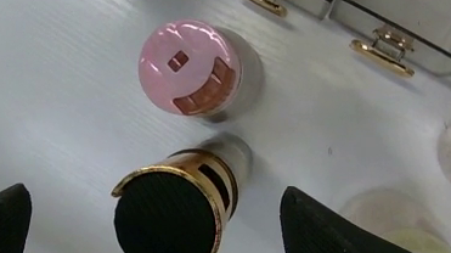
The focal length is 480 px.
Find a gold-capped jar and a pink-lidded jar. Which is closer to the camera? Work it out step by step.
Gold-capped jar: at (168, 226), depth ≈ 16.7 cm
Pink-lidded jar: at (189, 67), depth ≈ 22.7 cm
Compare the depths: 16.7 < 22.7
Closer: gold-capped jar
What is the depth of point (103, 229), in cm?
35.7
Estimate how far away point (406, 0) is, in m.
0.298
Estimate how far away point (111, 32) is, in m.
0.345
